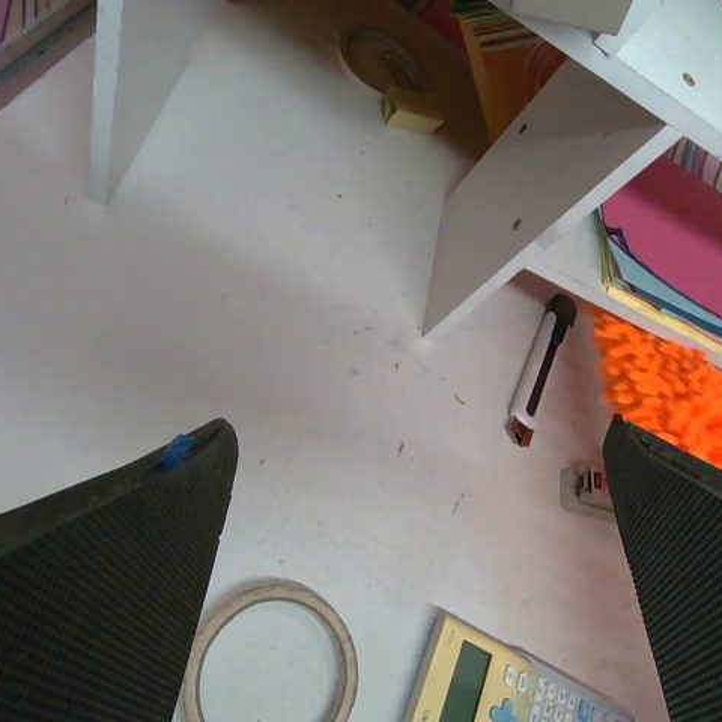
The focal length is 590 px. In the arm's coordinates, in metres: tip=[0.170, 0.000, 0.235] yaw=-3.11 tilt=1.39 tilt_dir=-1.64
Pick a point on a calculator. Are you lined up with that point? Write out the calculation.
Calculator: pixel (474, 677)
Where the gripper would land if it went straight down: (221, 563)
Error right in the image ~ 0.155 m
Error up in the image ~ -0.056 m
Image right, in the arm's axes = (cos(yaw), sin(yaw)) = (cos(-3.11), sin(-3.11)) = (-1.000, -0.032)
Image up, in the arm's axes = (-sin(yaw), cos(yaw)) = (0.032, -1.000)
Move = error right * image right + error up * image up = 0.155 * (-1.000, -0.032) + (-0.056) * (0.032, -1.000) = (-0.157, 0.051) m
New position = tip + move = (0.170, 0.000) + (-0.157, 0.051) = (0.013, 0.051) m
Distance to move = sqrt((-0.157)**2 + 0.051**2) = 0.165 m
Lined up (within 0.02 m)? 0.165 >= 0.02, so no
